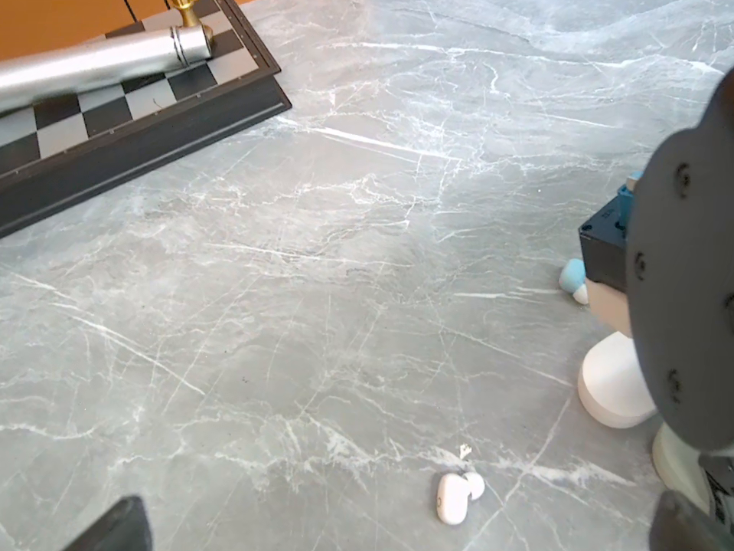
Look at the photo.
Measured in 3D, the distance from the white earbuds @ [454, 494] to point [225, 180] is 0.281 m.
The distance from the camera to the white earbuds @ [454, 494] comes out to 0.261 m.
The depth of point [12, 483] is 0.316 m.
